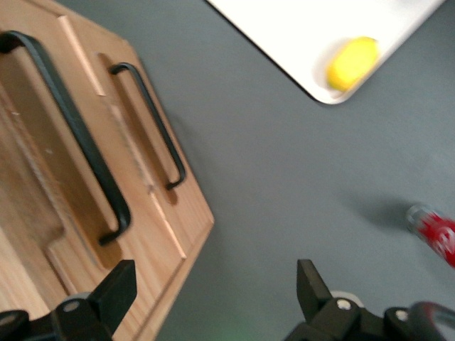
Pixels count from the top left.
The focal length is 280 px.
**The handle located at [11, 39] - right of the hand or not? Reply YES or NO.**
NO

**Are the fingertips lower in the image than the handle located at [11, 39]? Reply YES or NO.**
YES

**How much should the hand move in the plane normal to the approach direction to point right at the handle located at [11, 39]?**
14.3cm left / 13.9cm up

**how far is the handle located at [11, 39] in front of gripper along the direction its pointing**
About 5.1cm

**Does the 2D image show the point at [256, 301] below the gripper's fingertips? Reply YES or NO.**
YES

